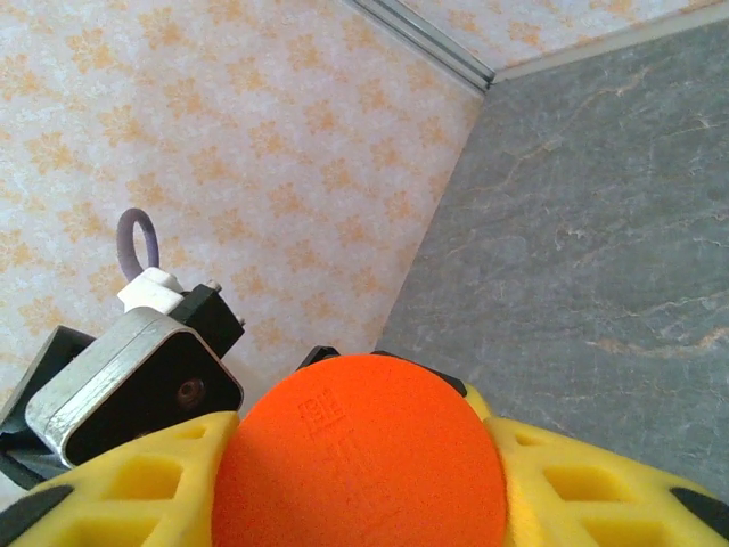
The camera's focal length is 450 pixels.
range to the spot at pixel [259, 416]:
0.080 m.
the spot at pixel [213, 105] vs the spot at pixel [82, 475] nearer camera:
The spot at pixel [82, 475].
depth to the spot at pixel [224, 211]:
0.676 m.
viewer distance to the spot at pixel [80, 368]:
0.116 m.
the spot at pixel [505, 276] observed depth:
0.528 m.
